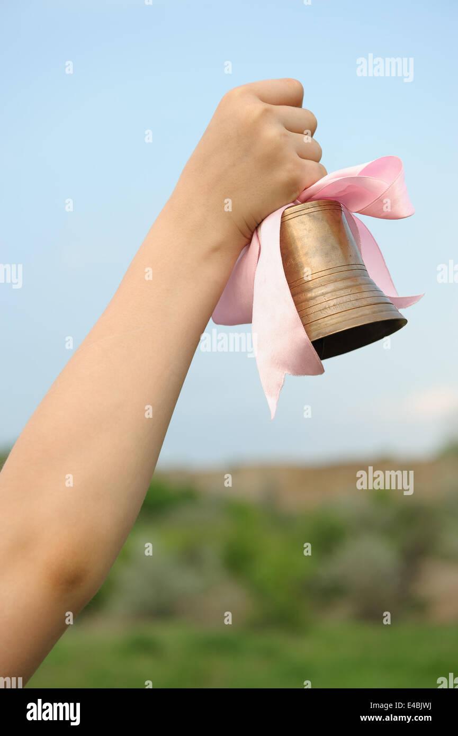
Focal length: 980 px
Straight-line distance, pixel column 159, row 383 to the bell seen at column 333, row 280: 0.153 m.
Of pixel column 159, row 383 and the bell seen at column 333, row 280, the one with the larger depth is the bell seen at column 333, row 280.
The depth of pixel column 77, row 370 is 0.445 m.
Pixel column 77, row 380 has a depth from the camera of 0.441 m.
Pixel column 50, row 610 appears at a camera distance of 0.418 m.
The distance of pixel column 77, row 370 from pixel column 77, row 380 is about 0.006 m.
